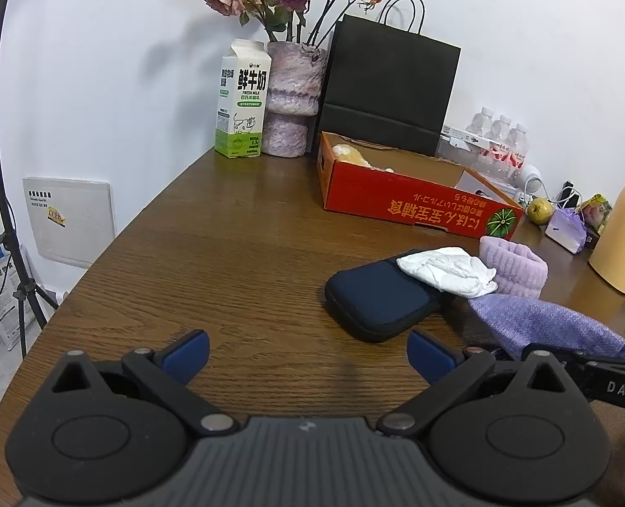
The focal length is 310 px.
[request] Range to the spot at 487,266?
[reply] 30.0 centimeters
[request] Range to the spot at 221,271?
[reply] 26.6 centimeters
[request] Range to the spot at 310,26?
[reply] 55.7 centimeters
[request] Range to the spot at 344,376?
[reply] 19.5 centimeters
[request] Range to the spot at 351,187?
[reply] 39.5 centimeters
[request] Range to the spot at 530,161?
[reply] 70.7 centimeters
[request] What's the camera's distance to the spot at 270,159?
[reply] 58.2 centimeters
